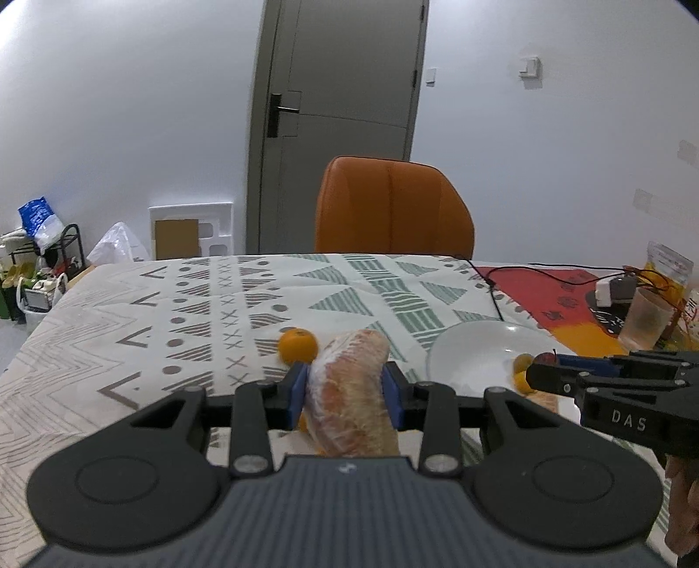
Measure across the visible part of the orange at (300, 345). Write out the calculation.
Physical size ≈ 3.8 cm
Edges: (277, 347), (317, 344)
Apparent size = √((317 - 277)² + (347 - 344)²) = 40 px
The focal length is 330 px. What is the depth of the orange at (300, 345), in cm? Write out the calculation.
Distance from the camera = focal length × physical size / apparent size = 330 × 3.8 / 40 = 31.4 cm
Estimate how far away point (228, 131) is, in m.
1.392
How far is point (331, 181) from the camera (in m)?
0.728
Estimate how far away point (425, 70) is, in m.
1.442
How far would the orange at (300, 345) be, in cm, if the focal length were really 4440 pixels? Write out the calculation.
Distance from the camera = focal length × physical size / apparent size = 4440 × 3.8 / 40 = 421.8 cm
